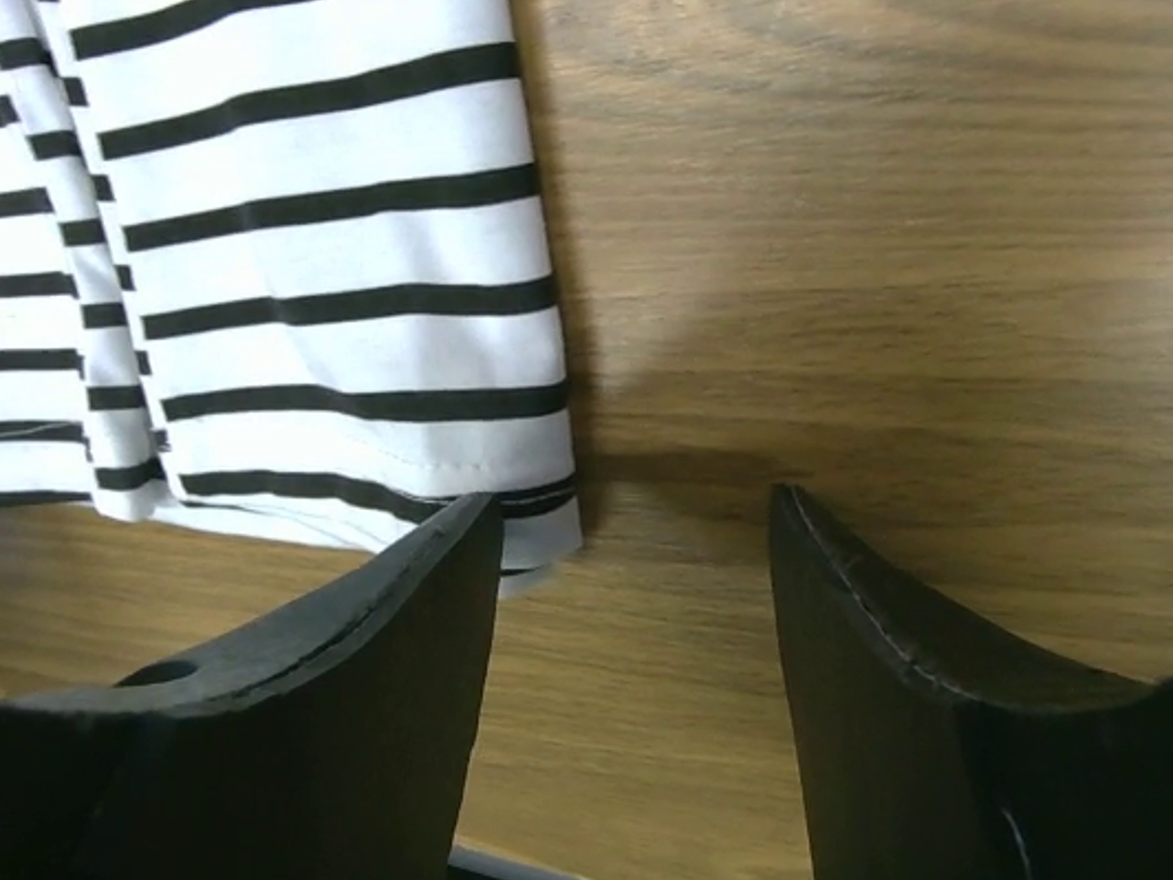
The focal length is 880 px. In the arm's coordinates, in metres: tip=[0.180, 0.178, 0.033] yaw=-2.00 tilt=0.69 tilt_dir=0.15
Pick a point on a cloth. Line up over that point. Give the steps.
Cloth: pixel (254, 292)
Spot straight below the gripper: (663, 484)
Gap right in the image ≈ -0.084 m
Gap up in the image ≈ 0.033 m
Image right, in the arm's axes = (cos(yaw), sin(yaw)) = (cos(-2.00), sin(-2.00)) = (-0.416, -0.909)
Image up, in the arm's axes = (-sin(yaw), cos(yaw)) = (0.909, -0.416)
Move = gap right × image right + gap up × image up = -0.084 × (-0.416, -0.909) + 0.033 × (0.909, -0.416) = (0.065, 0.063) m
Goal = tip + move = (0.180, 0.178) + (0.065, 0.063) = (0.245, 0.241) m
Length of the move = √(0.065² + 0.063²) = 0.091 m
Lined up to begin with (within 0.02 m)? 0.091 ≥ 0.02, so no
